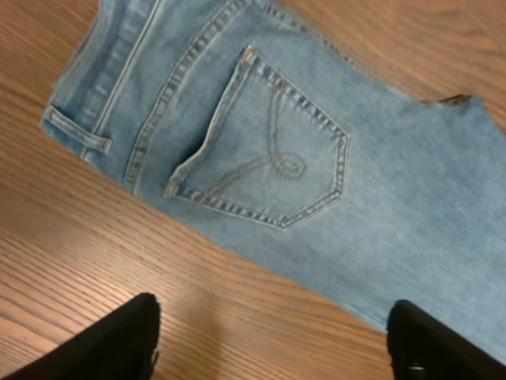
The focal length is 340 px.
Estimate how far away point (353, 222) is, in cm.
35.2
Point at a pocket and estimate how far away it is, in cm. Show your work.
Pixel: (266, 148)
Opposite edges: (211, 121), (338, 195)
Size in the image = sqrt((338 - 211)**2 + (195 - 121)**2) = 147 px
True size ~ 14.2 cm
Distance from the camera = focal length * true size / size in the image = 340 * 14.2 / 147 = 32.8 cm
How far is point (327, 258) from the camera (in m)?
0.356
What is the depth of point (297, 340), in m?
0.371
